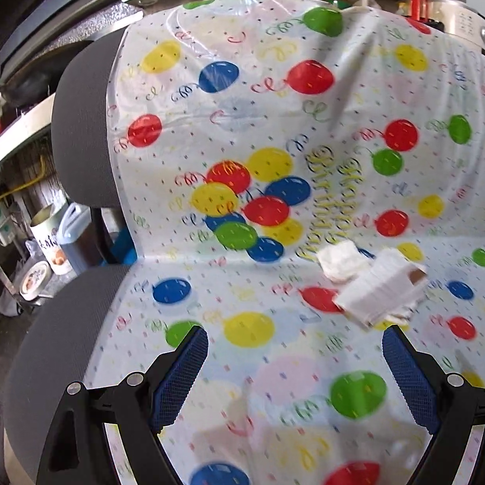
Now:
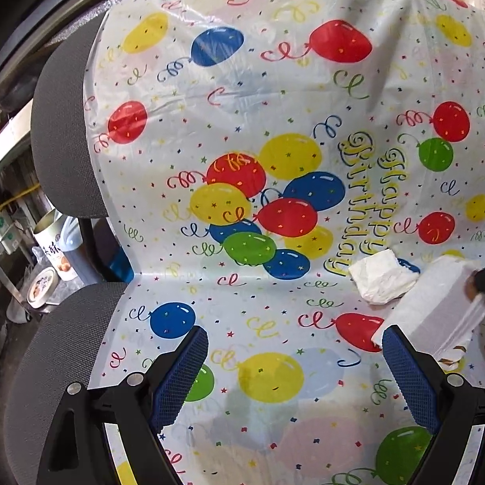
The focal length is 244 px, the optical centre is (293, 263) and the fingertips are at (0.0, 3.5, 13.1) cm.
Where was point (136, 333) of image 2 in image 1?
[140, 301]
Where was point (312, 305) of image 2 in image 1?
[284, 279]
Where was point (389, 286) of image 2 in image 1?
[347, 267]
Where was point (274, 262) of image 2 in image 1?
[255, 248]
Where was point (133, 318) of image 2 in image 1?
[138, 289]
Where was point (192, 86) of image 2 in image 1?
[199, 107]
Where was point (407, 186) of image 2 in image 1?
[364, 188]
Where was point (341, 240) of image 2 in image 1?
[309, 230]
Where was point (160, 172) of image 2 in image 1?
[169, 172]
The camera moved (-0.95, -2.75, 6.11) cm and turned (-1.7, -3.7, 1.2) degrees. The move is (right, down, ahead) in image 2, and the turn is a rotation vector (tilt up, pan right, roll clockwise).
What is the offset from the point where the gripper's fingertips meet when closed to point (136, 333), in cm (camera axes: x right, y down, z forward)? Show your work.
Match in image 1: (140, 301)
Lens distortion: too large to triangulate
Depth by eye ≈ 19.5 cm
Right of the camera ≈ -15.4 cm
Down from the camera ≈ 6.9 cm
From the fingertips = (right, down, depth) - fingertips = (-15.4, 6.9, 19.5) - (0.0, 3.5, 13.1) = (-15.4, 3.4, 6.4) cm
Between the fingers? no
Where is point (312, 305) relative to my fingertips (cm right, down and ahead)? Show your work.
Match in image 1: (284, 279)
Lens distortion: small
Corrected for the turn = (284, 279) rotated by (1.7, 3.7, -1.2) degrees = (300, 272)
Shift in y = 272 - 305 = -33 px
Pixels from centre = 272 - 263 = 9 px
Depth = (focal length · move down - pixels from centre · move ahead) / shift = (244 · (-2.75) - 9 · 6.11) / (-33) = (-671 - 54.99) / (-33) = -725.99 / (-33) = 22.0 cm
Right of the camera = (x - centre x) · depth / focal length = (312 - 293) · 22.0 / 244 = 1.7 cm
Down from the camera = (y - centre y) · depth / focal length = (305 - 263) · 22.0 / 244 = 3.8 cm
From the fingertips = (right, down, depth) - fingertips = (1.7, 3.8, 22.0) - (0.0, 3.5, 13.1) = (1.7, 0.3, 8.9) cm
Between the fingers? no
